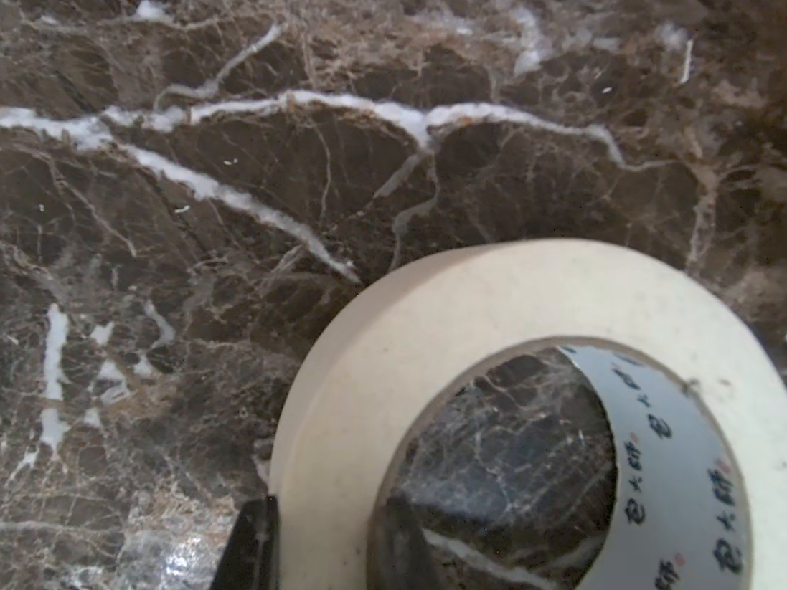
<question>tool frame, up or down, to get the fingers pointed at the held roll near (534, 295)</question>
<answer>The gripper should go up.</answer>
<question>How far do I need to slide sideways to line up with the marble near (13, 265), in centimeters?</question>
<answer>9.5 centimeters to the left, approximately.</answer>
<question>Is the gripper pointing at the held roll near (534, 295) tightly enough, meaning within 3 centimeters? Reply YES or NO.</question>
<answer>NO.</answer>
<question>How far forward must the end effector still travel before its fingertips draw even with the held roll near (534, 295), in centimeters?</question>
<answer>That'd be 1.8 centimeters.</answer>
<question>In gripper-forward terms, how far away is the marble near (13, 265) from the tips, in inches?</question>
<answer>2.6 inches ahead.</answer>
